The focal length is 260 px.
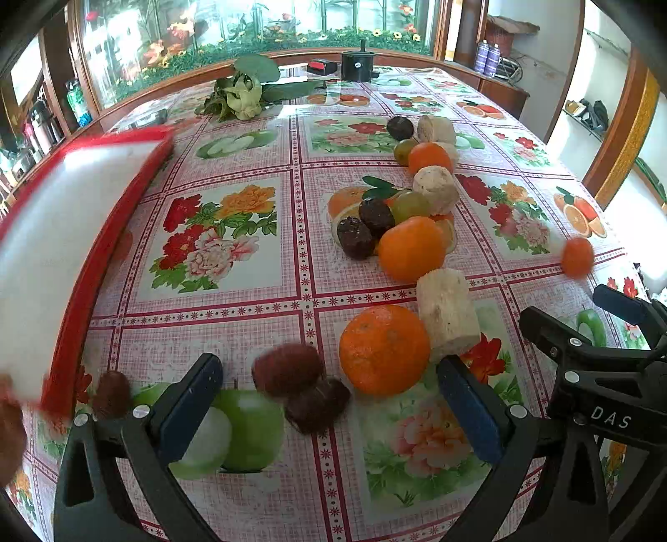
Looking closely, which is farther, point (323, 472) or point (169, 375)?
point (169, 375)

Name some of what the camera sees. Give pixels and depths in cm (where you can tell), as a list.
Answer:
- red-rimmed white tray (84, 259)
- black pot (359, 67): 33.7 cm
- pale cut chunk (448, 315): 9.8 cm

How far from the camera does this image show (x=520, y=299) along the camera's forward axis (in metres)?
0.13

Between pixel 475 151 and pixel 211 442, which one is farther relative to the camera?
pixel 475 151

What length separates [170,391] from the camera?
7.4 cm

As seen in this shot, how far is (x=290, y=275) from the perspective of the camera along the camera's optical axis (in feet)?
0.45

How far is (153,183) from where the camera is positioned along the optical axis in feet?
0.64

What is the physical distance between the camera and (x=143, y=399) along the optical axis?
0.319 feet

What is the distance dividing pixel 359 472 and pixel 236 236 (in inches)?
5.79

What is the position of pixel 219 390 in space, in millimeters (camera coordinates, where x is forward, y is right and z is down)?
(103, -51, 50)

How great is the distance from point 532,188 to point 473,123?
5.91 inches

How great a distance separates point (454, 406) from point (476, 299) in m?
0.07

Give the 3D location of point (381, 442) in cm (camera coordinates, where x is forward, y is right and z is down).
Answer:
(9.3, 2.2, 6.9)

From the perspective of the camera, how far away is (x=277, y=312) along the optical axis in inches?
4.96

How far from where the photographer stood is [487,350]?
0.12 m

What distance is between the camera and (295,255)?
0.477 feet

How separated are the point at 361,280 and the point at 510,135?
34.2 centimetres

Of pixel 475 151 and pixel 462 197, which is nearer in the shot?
pixel 462 197
